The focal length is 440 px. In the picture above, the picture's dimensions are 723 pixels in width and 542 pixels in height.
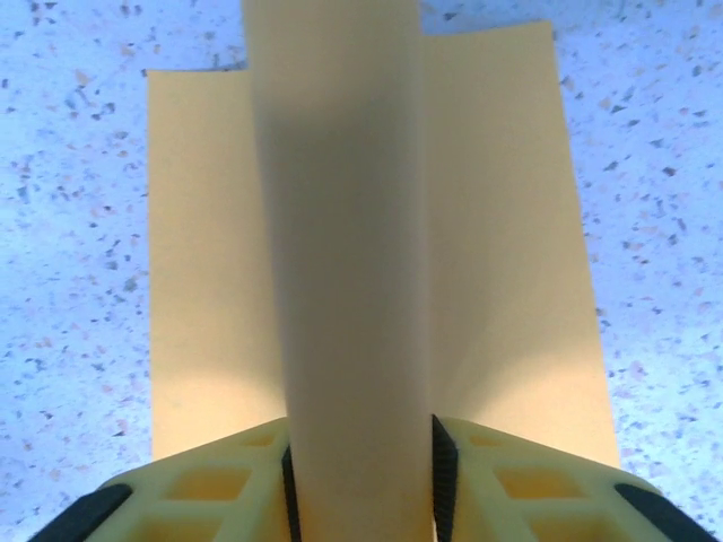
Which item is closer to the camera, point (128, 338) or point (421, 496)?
point (421, 496)

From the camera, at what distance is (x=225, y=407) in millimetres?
123

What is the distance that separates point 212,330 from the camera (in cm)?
11.9

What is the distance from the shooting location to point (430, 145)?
0.353 feet

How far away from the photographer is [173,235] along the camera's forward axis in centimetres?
11.5

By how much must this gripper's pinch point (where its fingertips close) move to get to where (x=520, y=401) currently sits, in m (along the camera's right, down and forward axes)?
(0.041, -0.001, 0.025)

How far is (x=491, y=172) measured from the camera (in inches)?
4.25

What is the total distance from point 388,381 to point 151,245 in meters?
0.08

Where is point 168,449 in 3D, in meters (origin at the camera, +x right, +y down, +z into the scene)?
(-0.056, 0.050, 0.126)

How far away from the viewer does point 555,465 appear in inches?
2.69

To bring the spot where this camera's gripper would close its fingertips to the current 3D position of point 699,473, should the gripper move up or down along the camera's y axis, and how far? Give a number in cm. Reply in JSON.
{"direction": "down", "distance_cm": 1.9}

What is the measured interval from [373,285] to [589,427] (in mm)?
87

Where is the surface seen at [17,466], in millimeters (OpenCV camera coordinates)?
(-103, 57, 130)

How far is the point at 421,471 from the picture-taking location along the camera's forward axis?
0.08 meters

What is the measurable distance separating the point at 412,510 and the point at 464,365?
46 millimetres

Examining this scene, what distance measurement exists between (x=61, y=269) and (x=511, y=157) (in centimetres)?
12.1

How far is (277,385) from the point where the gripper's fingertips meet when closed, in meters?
0.04

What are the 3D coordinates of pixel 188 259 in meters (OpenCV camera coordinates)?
(-0.046, -0.004, 0.116)

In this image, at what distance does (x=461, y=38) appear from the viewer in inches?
4.05

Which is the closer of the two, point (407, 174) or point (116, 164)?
point (407, 174)

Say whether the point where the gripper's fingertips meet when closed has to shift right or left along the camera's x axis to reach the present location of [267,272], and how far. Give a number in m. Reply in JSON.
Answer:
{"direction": "left", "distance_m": 0.026}

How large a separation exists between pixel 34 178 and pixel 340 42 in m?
0.10

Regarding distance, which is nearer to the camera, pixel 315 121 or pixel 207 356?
pixel 315 121

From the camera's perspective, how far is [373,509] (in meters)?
0.08

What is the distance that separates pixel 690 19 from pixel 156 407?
165 mm
